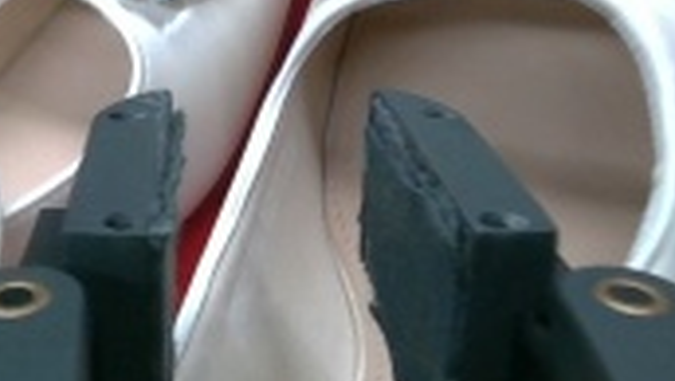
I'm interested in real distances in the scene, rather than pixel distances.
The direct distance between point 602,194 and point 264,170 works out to 2.4in.
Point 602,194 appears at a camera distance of 6.5in.
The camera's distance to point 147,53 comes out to 6.4in.
